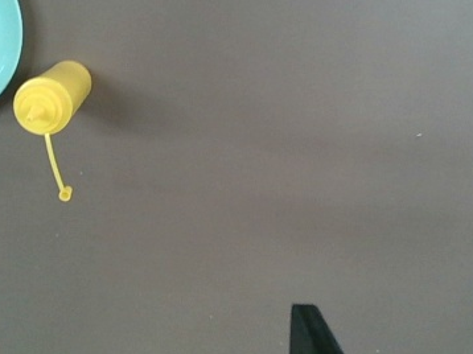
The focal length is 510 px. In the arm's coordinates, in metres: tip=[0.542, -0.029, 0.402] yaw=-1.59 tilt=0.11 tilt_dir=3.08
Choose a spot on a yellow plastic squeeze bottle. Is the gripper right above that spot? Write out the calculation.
Yellow plastic squeeze bottle: at (50, 97)
Going straight down, the gripper lands at: (166, 101)
Gap right in the picture: about -0.091 m
Gap up in the picture: about 0.029 m
Picture right, in the arm's axes = (cos(yaw), sin(yaw)) = (cos(-1.59), sin(-1.59)) = (-0.019, -1.000)
Picture up, in the arm's axes = (-sin(yaw), cos(yaw)) = (1.000, -0.019)
Move = gap right * picture right + gap up * picture up = -0.091 * (-0.019, -1.000) + 0.029 * (1.000, -0.019) = (0.031, 0.090) m
New position = tip + move = (0.542, -0.029) + (0.031, 0.090) = (0.573, 0.061) m
Length of the move = sqrt(0.031^2 + 0.090^2) = 0.095 m
Lined up (within 0.02 m)? 0.095 >= 0.02, so no
